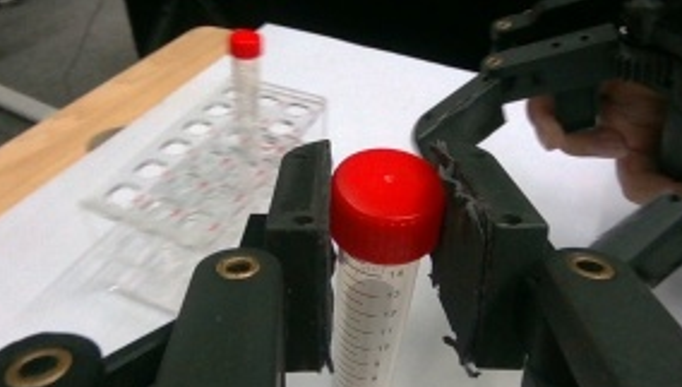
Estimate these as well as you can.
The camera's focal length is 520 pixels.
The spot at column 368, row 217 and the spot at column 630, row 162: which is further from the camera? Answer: spot at column 630, row 162
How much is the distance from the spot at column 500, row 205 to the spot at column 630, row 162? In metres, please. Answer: 0.190
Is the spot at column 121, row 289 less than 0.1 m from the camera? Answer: no
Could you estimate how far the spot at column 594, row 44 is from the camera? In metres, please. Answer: 0.193
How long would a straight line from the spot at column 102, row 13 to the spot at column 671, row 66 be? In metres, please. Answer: 2.320
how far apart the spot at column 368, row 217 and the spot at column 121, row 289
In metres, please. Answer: 0.285
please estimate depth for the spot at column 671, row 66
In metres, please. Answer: 0.184
